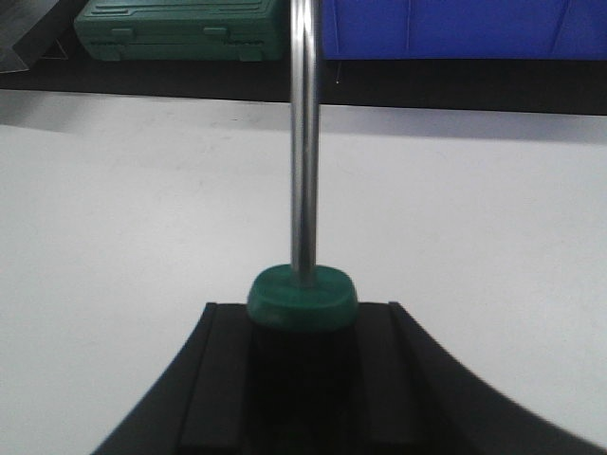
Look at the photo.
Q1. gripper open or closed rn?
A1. Can't tell for sure from this view

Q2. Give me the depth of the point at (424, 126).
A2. About 68.1 centimeters

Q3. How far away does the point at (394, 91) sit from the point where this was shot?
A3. About 71.3 centimeters

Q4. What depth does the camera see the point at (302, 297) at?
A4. About 9.2 centimeters

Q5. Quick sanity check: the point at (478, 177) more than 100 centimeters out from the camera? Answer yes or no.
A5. No

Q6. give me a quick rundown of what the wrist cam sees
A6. A metal rod with a dark green collar at its lower end stands in the middle of the view, just above the black gripper at the bottom edge. Behind it is a mostly bare, pale surface. Along the top there's a dark strip with a green case-like object on the left and a blue panel or container on the right.

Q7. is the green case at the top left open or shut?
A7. Looks shut

